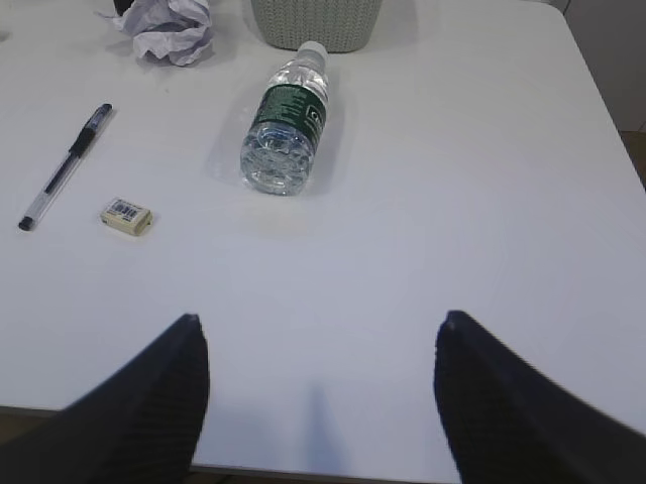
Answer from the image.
Input: I'd like the distance from the camera to the bottle.
Output: 39.5 centimetres
Input: Hey, how wide's the bottle?
Output: 5.7 centimetres
Input: How far is the bottle seen at 281,141 located from the paper seen at 165,27?
Output: 22.9 centimetres
